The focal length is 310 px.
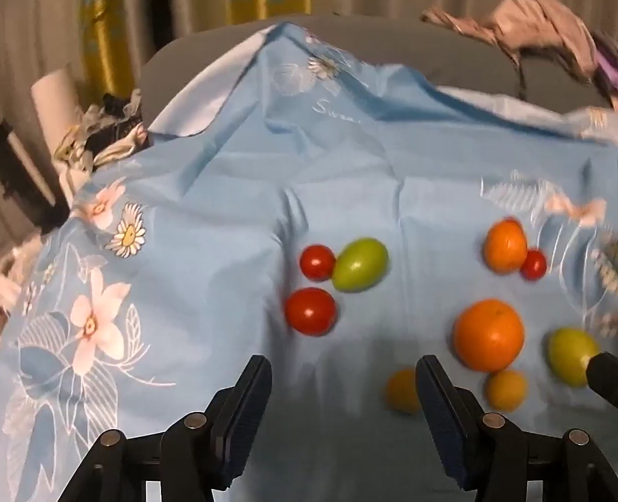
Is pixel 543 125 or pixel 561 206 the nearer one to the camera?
pixel 561 206

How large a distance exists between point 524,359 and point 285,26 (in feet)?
1.853

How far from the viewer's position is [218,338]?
0.190 m

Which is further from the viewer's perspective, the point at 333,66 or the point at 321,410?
the point at 333,66

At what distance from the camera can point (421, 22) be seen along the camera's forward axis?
1.562ft

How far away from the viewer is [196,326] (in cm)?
20.1

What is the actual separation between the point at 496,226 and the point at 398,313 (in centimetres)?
10.9

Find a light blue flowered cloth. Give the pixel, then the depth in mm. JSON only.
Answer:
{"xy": [226, 199], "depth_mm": 280}

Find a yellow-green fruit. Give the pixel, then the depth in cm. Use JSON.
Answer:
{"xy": [570, 354], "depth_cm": 13.1}

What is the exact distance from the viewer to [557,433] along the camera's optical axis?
113 millimetres

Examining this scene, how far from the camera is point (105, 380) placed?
170mm

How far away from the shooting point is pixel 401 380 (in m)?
0.148

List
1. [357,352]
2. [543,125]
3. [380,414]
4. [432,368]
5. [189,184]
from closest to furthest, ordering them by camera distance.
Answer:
[432,368] → [380,414] → [357,352] → [189,184] → [543,125]

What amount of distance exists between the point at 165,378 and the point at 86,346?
85 mm

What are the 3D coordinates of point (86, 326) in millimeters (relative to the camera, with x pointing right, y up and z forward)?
(-188, -56, 203)

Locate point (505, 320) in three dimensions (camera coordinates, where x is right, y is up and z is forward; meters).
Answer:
(0.109, -0.037, 0.144)

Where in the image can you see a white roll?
(53, 93)

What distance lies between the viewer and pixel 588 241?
0.191 m

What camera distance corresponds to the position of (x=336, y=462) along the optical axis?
0.428 feet

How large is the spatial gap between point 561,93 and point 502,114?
17.9 cm

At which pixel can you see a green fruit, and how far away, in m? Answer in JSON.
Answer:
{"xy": [360, 264], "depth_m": 0.206}
